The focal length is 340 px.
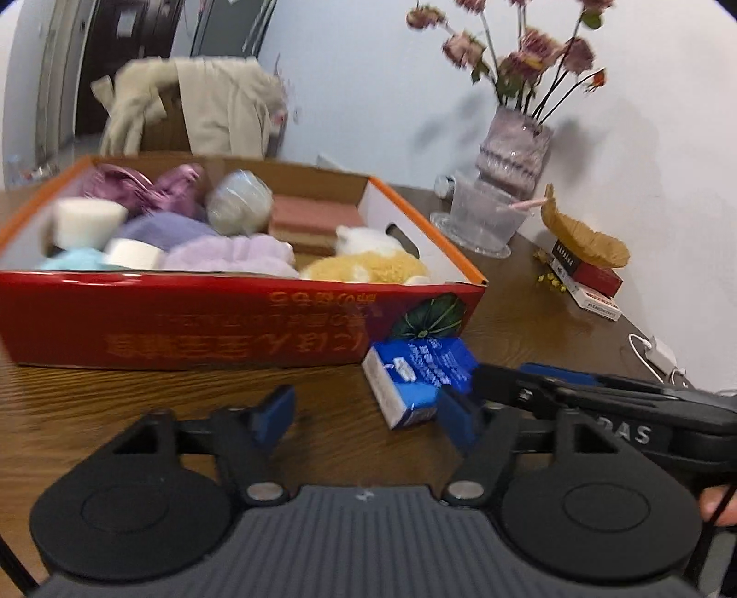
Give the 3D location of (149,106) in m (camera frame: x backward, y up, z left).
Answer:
(-0.681, 0.552, 0.600)

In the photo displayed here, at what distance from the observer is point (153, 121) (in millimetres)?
715

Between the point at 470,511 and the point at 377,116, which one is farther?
the point at 377,116

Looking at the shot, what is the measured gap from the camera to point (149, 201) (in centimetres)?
26.5

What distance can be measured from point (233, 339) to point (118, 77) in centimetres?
99.7

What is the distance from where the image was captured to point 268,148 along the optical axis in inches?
70.33

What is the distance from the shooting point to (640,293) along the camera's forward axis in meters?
0.484

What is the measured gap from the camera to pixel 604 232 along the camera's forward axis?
21.01 inches

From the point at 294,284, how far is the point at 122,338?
0.101 metres

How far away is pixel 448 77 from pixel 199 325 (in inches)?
37.51

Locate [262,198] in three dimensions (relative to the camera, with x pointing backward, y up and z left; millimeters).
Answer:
(-302, 103, 99)

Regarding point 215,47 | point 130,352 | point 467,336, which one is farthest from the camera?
point 215,47

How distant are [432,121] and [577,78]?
452 millimetres

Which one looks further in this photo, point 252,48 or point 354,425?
point 252,48

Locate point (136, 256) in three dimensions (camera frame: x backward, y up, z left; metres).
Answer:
(-0.183, 0.032, 0.148)

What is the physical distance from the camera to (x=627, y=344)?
0.411 metres

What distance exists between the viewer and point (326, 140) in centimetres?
136.0

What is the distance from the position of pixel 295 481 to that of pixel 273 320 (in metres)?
0.085

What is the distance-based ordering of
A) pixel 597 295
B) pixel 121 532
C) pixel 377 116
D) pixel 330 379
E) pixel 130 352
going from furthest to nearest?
pixel 377 116
pixel 597 295
pixel 330 379
pixel 130 352
pixel 121 532

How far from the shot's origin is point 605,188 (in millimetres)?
515

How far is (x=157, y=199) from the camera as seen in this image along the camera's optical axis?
26.4 cm

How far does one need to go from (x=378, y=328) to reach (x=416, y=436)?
0.231 ft

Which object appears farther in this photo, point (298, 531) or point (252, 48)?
point (252, 48)
